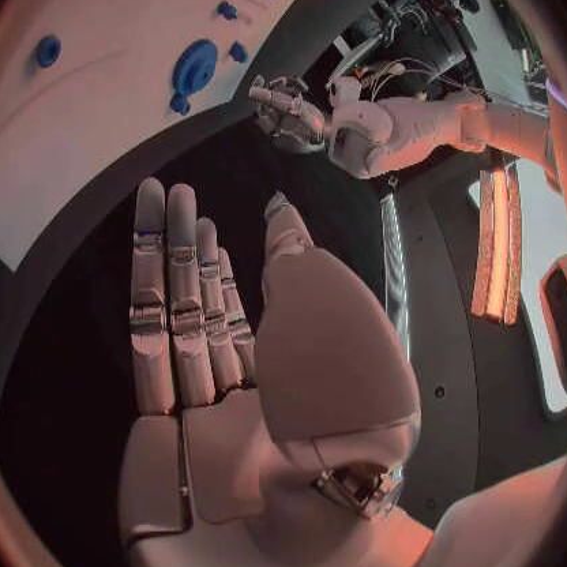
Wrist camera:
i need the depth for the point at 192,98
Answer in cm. 19.0 centimetres
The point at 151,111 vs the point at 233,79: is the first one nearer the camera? yes
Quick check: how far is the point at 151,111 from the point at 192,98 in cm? 7.4 centimetres
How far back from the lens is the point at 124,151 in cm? 14.6 centimetres
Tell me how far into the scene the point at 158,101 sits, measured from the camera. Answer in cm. 14.0 centimetres
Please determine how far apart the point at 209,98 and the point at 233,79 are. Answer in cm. 5.6 centimetres
